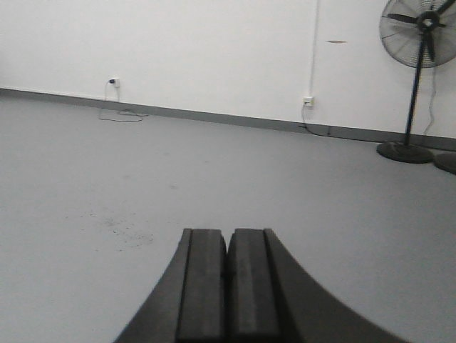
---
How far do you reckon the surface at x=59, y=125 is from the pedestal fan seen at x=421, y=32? 3.13 m
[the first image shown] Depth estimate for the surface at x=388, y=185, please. 2.24 m
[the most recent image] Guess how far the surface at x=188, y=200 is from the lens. 2.02 m
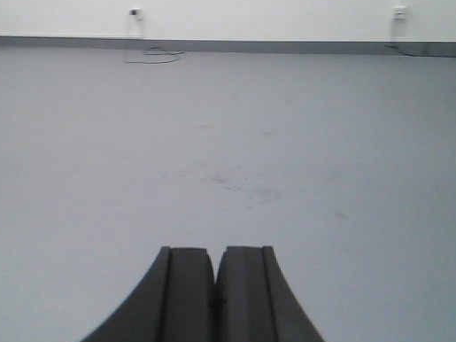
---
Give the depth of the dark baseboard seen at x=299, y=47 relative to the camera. 3.33 m
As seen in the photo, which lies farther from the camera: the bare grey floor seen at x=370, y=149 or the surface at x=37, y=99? the surface at x=37, y=99
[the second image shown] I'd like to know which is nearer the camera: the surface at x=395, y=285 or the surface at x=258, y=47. the surface at x=395, y=285
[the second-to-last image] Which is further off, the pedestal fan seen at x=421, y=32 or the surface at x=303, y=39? the surface at x=303, y=39
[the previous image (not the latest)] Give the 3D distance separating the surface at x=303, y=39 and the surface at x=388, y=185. 1.41 m
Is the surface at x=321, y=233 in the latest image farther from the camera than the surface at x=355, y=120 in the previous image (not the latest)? no
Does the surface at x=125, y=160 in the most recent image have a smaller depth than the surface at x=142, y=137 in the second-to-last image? yes
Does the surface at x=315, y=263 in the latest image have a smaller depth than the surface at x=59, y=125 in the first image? yes
